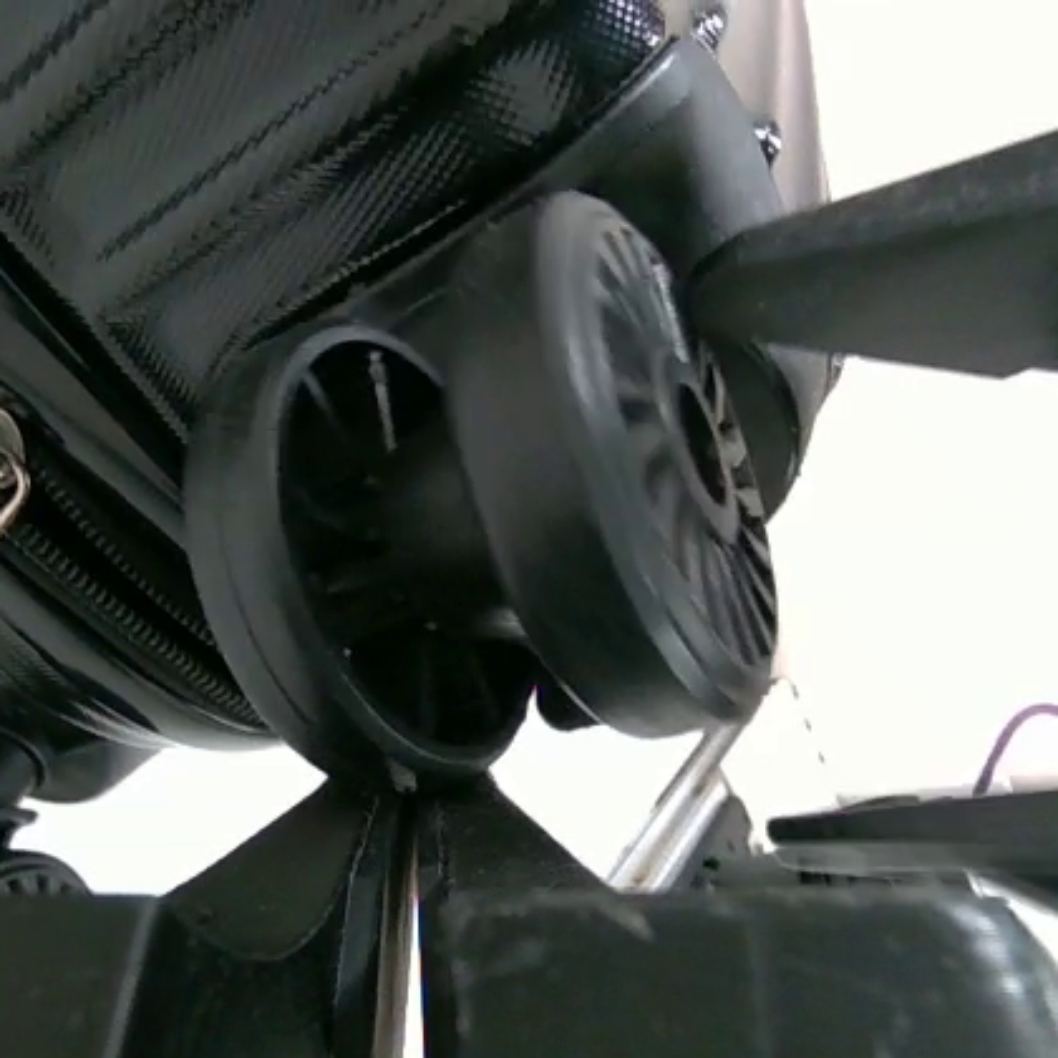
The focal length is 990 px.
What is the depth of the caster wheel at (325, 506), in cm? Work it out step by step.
True span ≈ 5.0 cm
Edge pixels: (272, 345), (415, 778)
Span in pixels = √((415 − 272)² + (778 − 345)²) = 456 px
Distance from the camera = focal length × true span / span in pixels = 990 × 5.0 / 456 = 10.9 cm
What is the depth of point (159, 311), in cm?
13.9
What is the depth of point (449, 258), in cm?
12.7
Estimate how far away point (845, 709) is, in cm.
85.5
